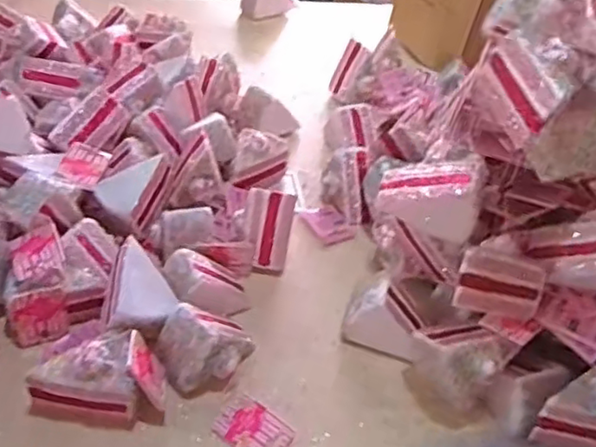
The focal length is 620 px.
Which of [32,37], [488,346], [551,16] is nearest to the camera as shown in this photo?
[551,16]

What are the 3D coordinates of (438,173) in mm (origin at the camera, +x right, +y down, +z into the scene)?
(122, -44, 557)

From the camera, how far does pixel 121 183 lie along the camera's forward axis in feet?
2.15

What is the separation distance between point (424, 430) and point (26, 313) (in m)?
0.36

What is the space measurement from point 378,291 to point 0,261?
35.0 centimetres

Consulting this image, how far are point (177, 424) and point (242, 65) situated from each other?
66.9 cm

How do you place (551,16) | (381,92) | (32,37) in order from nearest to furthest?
(551,16), (32,37), (381,92)

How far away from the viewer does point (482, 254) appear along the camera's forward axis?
518 mm

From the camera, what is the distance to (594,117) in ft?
1.45

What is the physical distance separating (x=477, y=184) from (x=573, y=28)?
140 millimetres

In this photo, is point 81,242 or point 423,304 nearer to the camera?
point 81,242

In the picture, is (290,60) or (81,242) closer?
(81,242)

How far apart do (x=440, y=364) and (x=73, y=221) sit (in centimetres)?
37.0

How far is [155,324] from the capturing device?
53.9cm

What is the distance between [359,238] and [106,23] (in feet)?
1.75

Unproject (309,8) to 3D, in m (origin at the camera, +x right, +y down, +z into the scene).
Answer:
(0.020, -0.408, 1.173)

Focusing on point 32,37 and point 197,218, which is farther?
point 32,37

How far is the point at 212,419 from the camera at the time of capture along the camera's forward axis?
530 mm

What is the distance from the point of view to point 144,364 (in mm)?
511

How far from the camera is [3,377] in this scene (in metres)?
0.53

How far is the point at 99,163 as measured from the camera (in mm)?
672

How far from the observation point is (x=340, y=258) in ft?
2.30

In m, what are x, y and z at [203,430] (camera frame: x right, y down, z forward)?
(-0.081, 0.174, 0.521)
